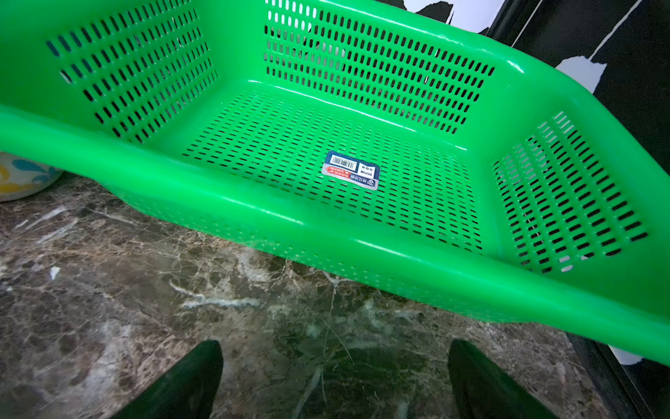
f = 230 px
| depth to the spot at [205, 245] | 0.17 m |
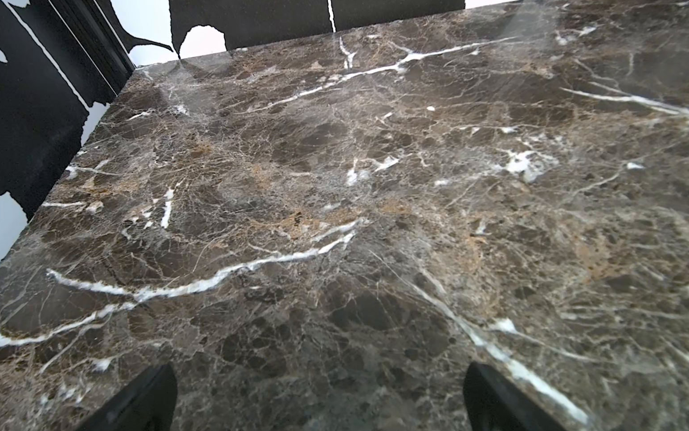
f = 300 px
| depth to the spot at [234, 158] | 0.25 m |
